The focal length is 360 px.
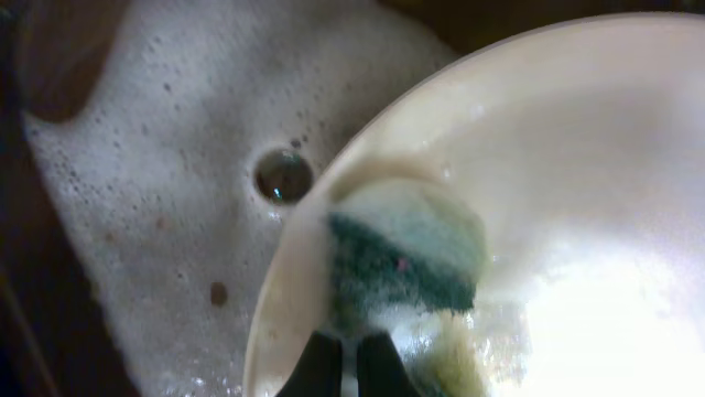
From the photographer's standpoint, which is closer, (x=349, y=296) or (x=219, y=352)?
(x=349, y=296)

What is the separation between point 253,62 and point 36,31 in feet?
0.20

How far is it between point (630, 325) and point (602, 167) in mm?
45

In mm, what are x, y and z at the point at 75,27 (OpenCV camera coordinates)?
(-78, -49, 100)

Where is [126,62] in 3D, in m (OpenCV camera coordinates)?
(-0.064, -0.039, 0.100)

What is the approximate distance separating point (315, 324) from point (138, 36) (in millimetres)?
93

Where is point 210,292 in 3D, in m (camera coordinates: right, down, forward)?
(-0.042, 0.027, 0.105)

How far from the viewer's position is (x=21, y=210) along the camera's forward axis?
10.3cm

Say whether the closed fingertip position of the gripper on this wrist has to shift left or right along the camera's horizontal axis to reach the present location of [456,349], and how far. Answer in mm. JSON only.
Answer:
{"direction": "right", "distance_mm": 28}

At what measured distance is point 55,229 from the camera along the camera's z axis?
0.10 m

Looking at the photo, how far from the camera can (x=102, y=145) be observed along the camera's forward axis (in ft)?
0.34

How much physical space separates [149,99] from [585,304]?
13.5 centimetres

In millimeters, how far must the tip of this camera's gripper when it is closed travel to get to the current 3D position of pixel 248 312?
32

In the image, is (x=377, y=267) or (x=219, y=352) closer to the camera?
(x=377, y=267)

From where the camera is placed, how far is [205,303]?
105 mm

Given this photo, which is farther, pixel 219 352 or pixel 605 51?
pixel 219 352

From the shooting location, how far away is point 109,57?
10.0cm

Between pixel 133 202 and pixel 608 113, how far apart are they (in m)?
0.13

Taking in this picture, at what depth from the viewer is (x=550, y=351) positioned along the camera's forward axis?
0.323 ft

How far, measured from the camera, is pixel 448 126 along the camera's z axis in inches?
3.49

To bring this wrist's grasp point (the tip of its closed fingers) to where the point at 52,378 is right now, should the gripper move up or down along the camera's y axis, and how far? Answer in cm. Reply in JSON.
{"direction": "down", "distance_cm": 2.0}

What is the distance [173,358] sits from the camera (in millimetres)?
107

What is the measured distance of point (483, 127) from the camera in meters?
0.09

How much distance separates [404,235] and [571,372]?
6.4cm

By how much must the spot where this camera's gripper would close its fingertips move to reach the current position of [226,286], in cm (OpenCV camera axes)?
(-3.6, -0.8, 1.0)
